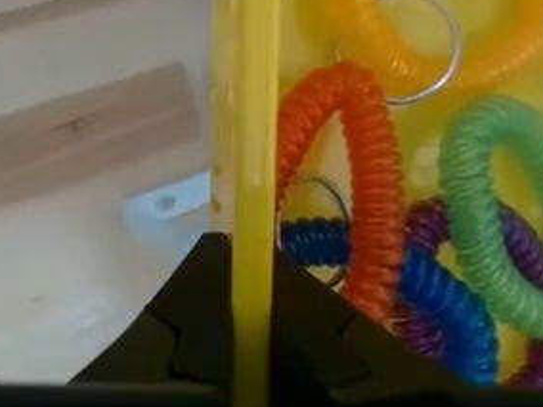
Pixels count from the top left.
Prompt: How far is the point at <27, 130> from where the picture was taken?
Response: 268 millimeters

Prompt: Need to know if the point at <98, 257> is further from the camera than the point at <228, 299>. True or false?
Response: true

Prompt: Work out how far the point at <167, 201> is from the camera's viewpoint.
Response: 298 millimeters

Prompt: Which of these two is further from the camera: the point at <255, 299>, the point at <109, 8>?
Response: the point at <109, 8>

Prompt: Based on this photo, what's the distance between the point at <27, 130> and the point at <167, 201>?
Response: 74 millimeters

